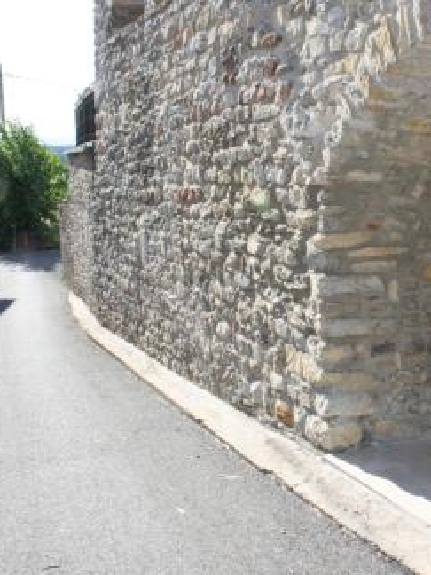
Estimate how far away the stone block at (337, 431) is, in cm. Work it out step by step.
Edges: (304, 431), (363, 437)
Actual span ≈ 36.3 cm
Apparent span = √((363 - 304)² + (437 - 431)²) = 59 px
Focal length ≈ 800 px
Depth = focal length · actual span / apparent span = 800 · 36.3 / 59 = 492.2 cm
